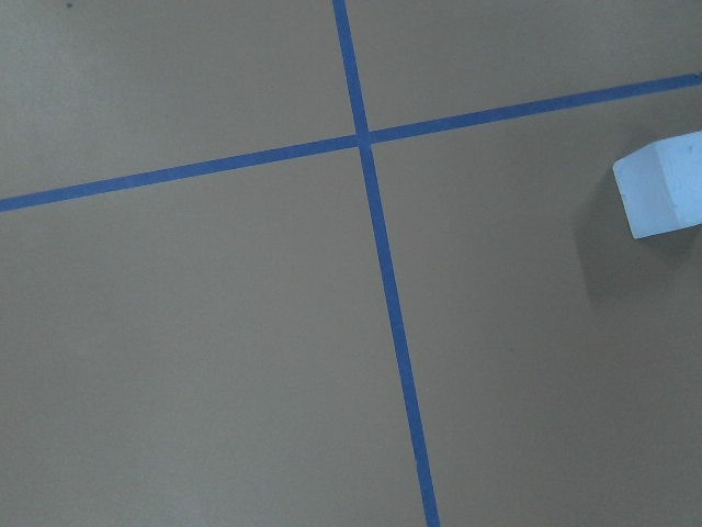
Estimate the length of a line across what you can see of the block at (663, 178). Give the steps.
Physical span ≈ 6.1 cm
Opposite edges: (655, 142), (675, 230)
Span in the image = √((675 - 655)² + (230 - 142)²) = 90 px
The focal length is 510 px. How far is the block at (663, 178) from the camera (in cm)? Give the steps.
Distance = focal length × physical span / span in the image = 510 × 6.1 / 90 = 34.6 cm
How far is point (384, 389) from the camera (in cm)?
39.8
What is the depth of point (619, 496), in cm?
39.2
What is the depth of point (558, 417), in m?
0.394
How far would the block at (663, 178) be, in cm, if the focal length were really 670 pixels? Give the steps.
Distance = focal length × physical span / span in the image = 670 × 6.1 / 90 = 45.4 cm
